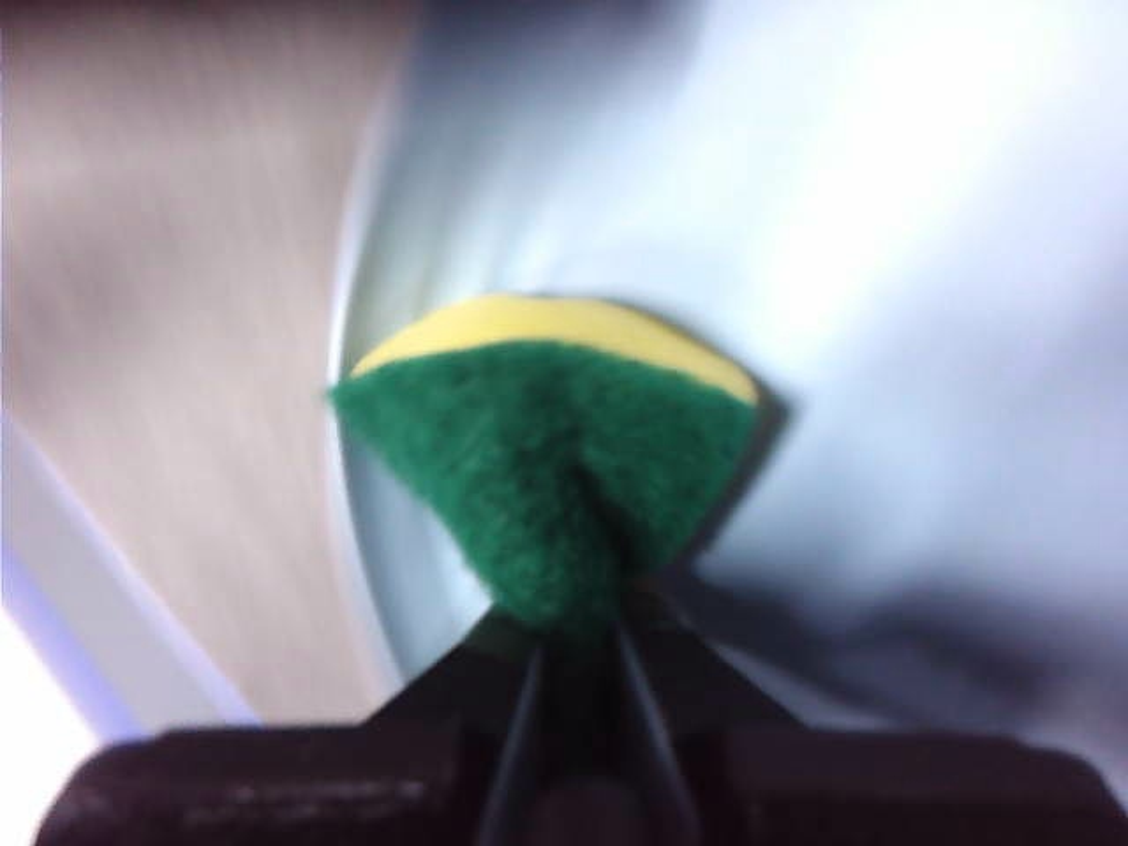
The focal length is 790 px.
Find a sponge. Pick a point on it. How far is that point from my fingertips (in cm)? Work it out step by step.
Where the fingertips would meet: pixel (577, 573), depth ≈ 13.4 cm
Sponge: pixel (573, 436), depth ≈ 11.4 cm
Ahead = object depth - fingertip depth = 11.4 - 13.4 = -2.0 cm
Right of the fingertips ≈ -0.1 cm
Down from the fingertips ≈ -2.4 cm
Total distance = √(ahead² + right² + down²) = √((-2.0)² + (-0.1)² + (-2.4)²) = 3.1 cm
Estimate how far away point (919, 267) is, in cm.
10.8
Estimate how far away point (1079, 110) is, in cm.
9.7
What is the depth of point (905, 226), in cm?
10.8
